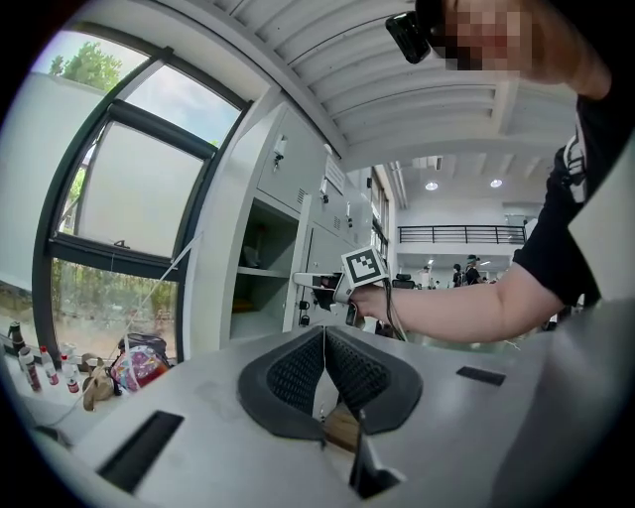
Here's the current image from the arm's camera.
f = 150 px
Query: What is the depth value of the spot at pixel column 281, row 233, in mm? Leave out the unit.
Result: 704
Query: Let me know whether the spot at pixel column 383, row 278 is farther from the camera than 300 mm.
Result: No
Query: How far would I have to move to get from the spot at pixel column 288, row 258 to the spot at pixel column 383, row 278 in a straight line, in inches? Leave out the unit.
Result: 19
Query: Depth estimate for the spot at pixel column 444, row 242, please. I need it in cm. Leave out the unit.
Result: 500
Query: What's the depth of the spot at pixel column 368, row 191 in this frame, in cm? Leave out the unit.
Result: 275
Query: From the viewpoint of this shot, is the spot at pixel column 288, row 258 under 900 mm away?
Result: Yes
